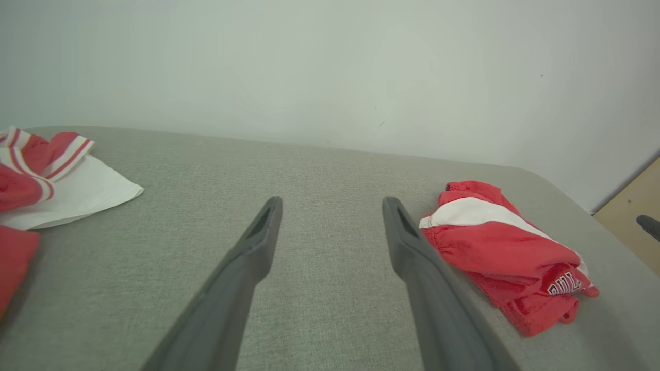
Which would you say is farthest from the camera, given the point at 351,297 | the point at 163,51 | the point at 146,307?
the point at 163,51

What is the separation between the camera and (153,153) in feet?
1.011

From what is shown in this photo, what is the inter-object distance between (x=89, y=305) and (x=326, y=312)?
0.168m

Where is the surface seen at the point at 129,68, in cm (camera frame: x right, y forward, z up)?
(-33.8, 41.4, 18.6)

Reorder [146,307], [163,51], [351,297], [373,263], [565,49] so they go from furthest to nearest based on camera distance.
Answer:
1. [565,49]
2. [163,51]
3. [373,263]
4. [351,297]
5. [146,307]

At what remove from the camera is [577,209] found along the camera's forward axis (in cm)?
50.9

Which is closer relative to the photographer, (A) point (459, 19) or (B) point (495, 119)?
(A) point (459, 19)

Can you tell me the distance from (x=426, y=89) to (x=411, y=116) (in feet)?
0.219

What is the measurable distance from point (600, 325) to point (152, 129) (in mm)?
734

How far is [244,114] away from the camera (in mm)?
508

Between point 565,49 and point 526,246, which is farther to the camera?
point 565,49

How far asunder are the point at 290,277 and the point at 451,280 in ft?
0.575

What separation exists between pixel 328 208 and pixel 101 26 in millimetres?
451

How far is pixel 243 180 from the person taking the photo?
302mm

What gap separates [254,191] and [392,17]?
1.341 ft

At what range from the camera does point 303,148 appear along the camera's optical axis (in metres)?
0.414

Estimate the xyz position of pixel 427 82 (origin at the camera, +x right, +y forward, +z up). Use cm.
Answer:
(21.5, 55.7, 21.3)

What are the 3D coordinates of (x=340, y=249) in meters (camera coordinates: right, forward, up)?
(0.010, 0.253, -0.070)

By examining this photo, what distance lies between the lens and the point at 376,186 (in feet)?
1.178

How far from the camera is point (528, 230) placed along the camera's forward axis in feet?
0.837

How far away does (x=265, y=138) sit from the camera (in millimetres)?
551

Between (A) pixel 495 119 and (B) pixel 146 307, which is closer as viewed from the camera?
(B) pixel 146 307

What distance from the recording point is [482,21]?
501 millimetres
